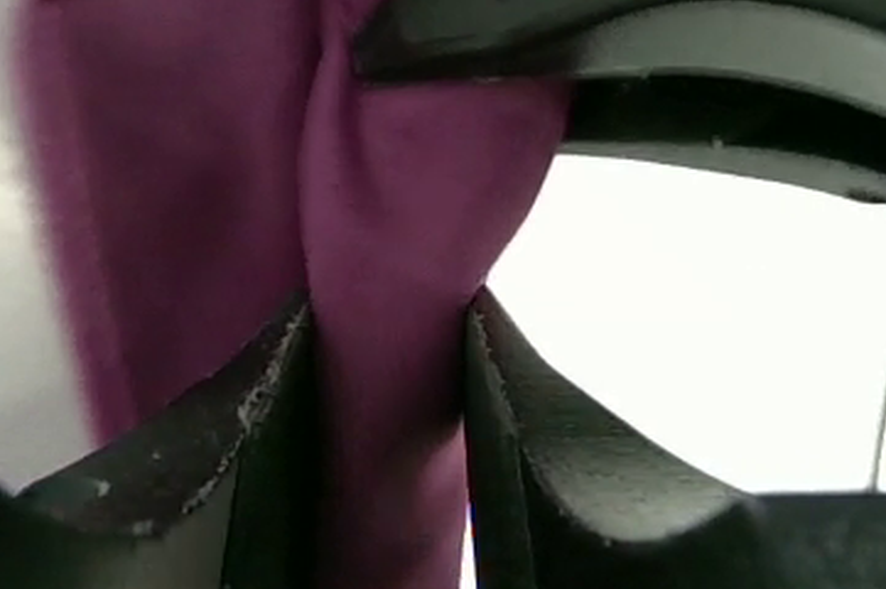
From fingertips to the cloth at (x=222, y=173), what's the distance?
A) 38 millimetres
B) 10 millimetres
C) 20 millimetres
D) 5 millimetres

A

